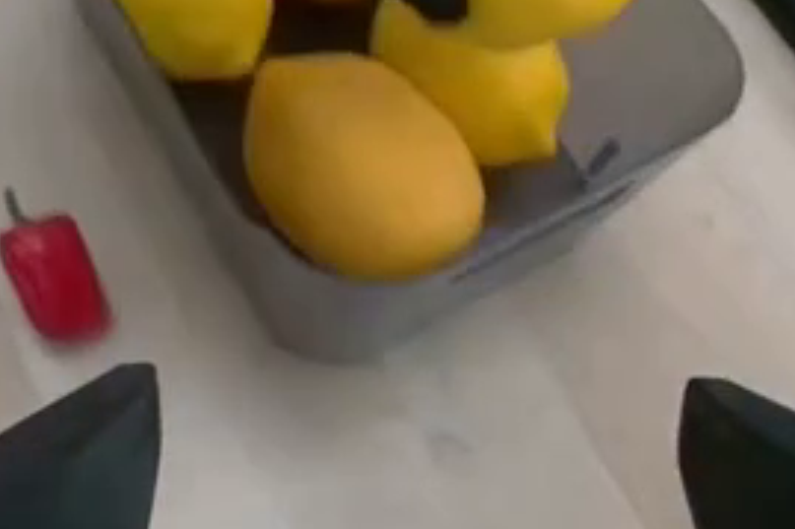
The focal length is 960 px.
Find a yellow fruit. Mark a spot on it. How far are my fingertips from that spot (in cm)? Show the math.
Where the fingertips would meet: at (435, 410), depth ≈ 10.9 cm
Yellow fruit: at (359, 164), depth ≈ 24.9 cm
Ahead = object depth - fingertip depth = 24.9 - 10.9 = 14.0 cm
Right of the fingertips ≈ -0.6 cm
Down from the fingertips ≈ -4.0 cm
Distance = sqrt(ahead^2 + right^2 + down^2) = sqrt(14.0^2 + (-0.6)^2 + (-4.0)^2) = 14.6 cm
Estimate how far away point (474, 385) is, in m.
0.291
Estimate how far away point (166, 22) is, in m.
0.280
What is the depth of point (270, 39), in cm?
30.6
